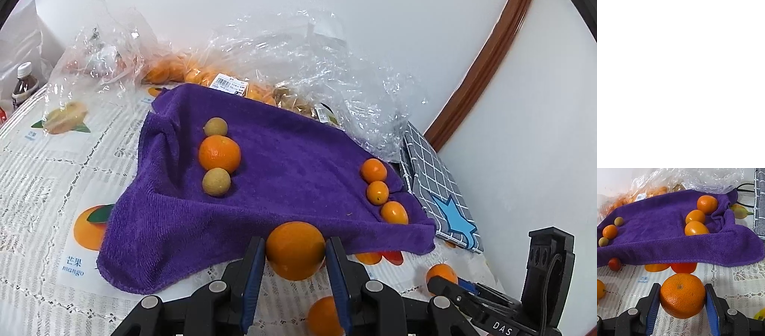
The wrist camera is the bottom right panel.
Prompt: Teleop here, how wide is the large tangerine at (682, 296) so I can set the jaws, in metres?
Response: 0.037 m.

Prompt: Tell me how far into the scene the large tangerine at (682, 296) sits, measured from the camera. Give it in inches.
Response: 3.8 in.

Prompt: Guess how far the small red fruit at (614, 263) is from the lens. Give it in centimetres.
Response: 19.9 cm.

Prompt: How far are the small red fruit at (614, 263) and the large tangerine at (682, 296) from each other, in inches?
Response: 6.1 in.

